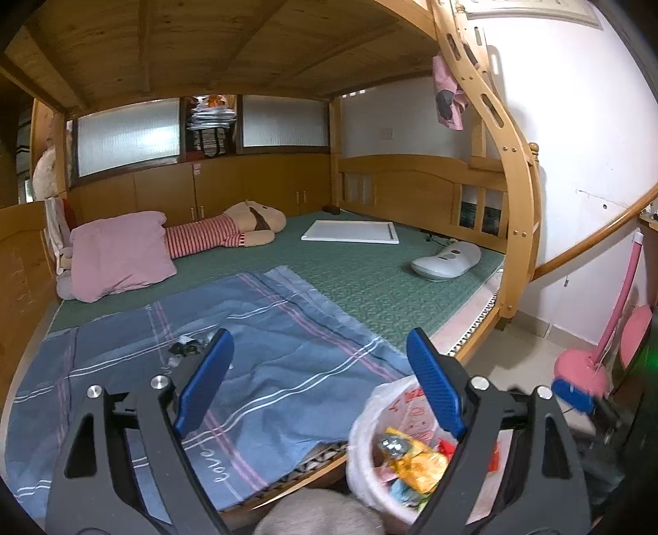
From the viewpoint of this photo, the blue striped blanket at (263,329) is 0.603 m away.
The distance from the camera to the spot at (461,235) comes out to 1.190 m.
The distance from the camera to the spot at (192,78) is 0.972 m.
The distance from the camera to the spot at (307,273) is 0.921 m.
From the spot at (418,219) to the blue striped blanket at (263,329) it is 1.164 m.
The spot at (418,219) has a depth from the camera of 1.408 m.
